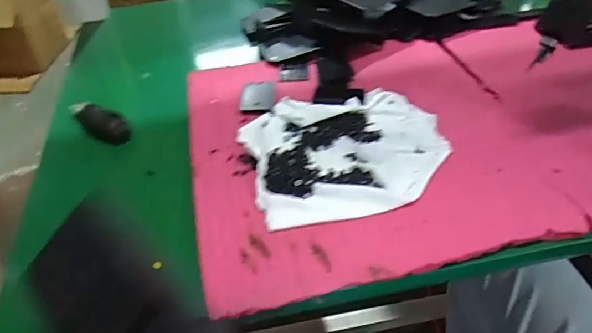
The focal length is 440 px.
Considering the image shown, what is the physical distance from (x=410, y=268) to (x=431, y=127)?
0.16m

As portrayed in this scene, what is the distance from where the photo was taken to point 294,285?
0.33 metres

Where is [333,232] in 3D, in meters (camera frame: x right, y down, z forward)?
(0.028, 0.052, 0.355)

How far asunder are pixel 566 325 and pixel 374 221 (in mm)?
294

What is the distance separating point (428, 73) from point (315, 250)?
10.55 inches

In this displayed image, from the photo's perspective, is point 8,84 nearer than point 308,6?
No

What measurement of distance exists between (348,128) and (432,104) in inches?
3.68

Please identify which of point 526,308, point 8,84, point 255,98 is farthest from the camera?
point 8,84

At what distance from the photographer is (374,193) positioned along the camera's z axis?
1.229 ft

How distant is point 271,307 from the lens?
317 millimetres

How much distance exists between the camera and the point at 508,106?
46.5cm

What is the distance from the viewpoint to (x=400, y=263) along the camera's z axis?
335 mm

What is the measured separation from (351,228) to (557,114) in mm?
247

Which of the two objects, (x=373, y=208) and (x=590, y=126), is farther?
(x=590, y=126)

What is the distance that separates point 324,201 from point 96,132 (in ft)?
0.85

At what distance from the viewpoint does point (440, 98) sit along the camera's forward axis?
0.47 metres

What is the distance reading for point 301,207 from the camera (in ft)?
1.21

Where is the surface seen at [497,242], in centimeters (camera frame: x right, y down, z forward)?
(14.8, 5.6, 34.6)

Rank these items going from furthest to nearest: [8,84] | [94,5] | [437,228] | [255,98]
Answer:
[8,84] > [94,5] > [255,98] > [437,228]

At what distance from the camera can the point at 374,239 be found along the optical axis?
13.79 inches

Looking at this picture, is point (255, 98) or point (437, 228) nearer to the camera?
point (437, 228)

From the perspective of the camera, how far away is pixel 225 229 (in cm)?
36.0

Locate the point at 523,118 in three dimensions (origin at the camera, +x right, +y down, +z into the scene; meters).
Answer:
(0.217, -0.046, 0.448)
